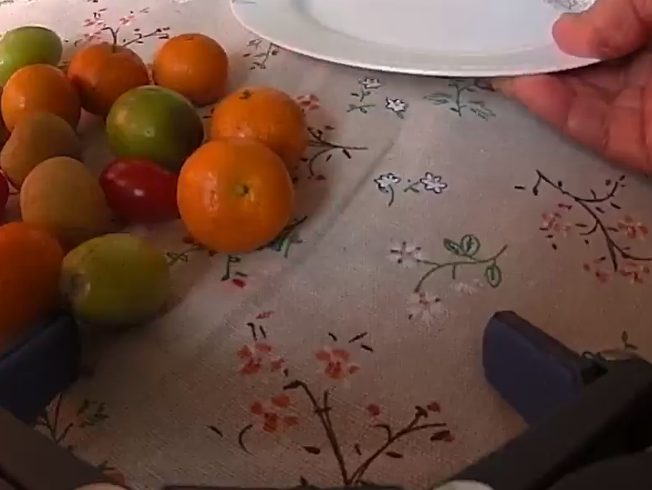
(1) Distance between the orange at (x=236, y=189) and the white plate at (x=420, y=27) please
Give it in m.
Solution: About 0.124m
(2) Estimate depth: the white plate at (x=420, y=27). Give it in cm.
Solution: About 24.6cm
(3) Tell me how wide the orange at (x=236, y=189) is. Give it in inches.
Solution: About 1.3in
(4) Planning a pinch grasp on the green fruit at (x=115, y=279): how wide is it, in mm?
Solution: About 27mm
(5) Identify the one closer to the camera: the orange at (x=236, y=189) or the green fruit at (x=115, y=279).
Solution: The green fruit
